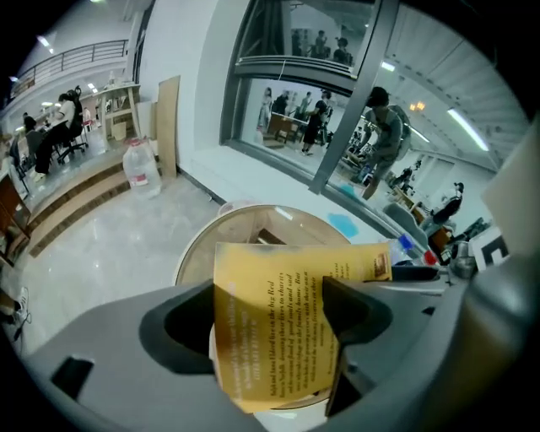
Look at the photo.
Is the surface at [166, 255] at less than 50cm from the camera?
no
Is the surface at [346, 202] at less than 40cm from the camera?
no
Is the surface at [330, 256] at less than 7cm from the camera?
no
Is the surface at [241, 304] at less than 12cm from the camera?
yes
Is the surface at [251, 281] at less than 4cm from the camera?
no
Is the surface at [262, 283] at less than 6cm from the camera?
no
